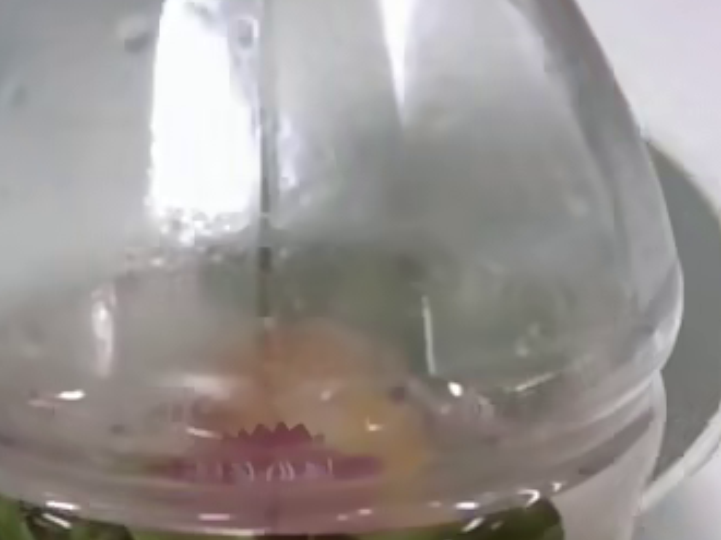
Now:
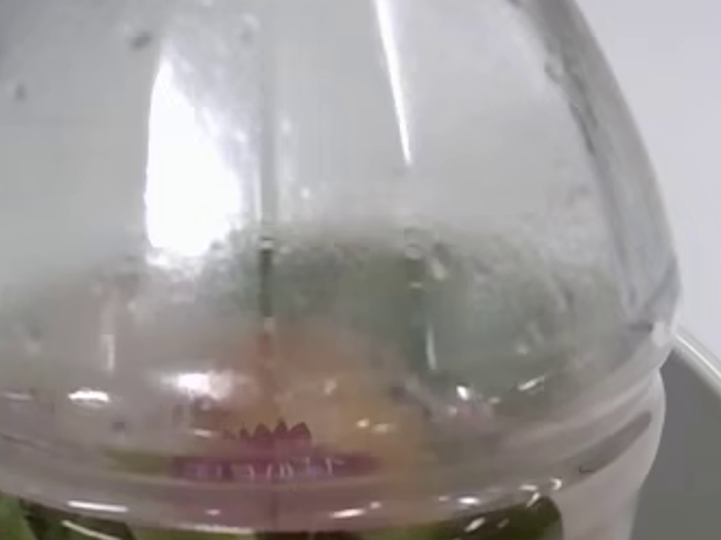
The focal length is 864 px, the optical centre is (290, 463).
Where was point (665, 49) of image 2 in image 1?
[667, 55]
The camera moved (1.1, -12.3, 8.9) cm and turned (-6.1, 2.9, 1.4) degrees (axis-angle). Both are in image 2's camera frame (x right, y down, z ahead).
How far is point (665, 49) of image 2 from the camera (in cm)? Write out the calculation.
In image 1: (667, 55)
Lens distortion: too large to triangulate
Depth: about 52.5 cm
